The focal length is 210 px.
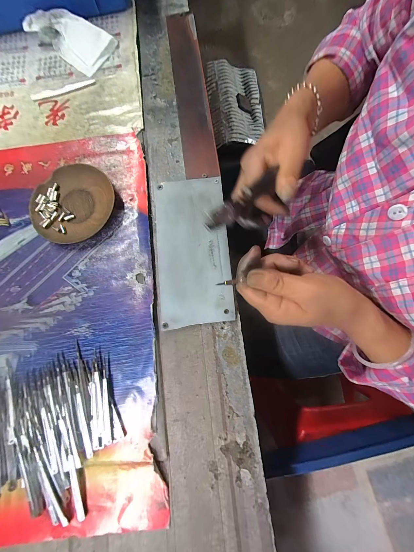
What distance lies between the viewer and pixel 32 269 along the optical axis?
0.939ft

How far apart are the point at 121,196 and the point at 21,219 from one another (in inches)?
5.80

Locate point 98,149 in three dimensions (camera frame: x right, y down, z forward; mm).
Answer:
(-165, -192, 318)

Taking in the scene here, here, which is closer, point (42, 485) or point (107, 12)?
point (42, 485)

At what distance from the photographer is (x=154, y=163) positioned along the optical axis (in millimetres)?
313

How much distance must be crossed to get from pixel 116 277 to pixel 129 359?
10.6 cm

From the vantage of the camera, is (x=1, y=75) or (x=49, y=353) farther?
(x=1, y=75)

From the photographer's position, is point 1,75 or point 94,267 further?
point 1,75

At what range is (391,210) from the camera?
20.1cm

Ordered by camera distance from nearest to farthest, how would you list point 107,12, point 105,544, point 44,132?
point 105,544 < point 44,132 < point 107,12

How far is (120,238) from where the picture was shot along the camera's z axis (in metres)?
0.290

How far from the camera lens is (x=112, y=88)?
1.113 ft

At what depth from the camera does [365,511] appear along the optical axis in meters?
0.350

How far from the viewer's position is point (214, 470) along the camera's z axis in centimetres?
23.4

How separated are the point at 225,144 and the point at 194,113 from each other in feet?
2.266

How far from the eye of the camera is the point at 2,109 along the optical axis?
0.336m

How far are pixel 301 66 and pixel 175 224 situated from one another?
1426 millimetres

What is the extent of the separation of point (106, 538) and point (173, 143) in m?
0.495

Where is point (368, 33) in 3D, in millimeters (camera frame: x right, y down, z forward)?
(195, -292, 253)

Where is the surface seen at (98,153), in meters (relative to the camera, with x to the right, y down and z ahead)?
(-0.164, -0.184, 0.315)

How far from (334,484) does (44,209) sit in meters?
0.636

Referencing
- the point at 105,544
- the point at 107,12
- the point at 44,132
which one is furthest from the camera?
the point at 107,12

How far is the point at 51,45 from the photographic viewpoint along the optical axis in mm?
349
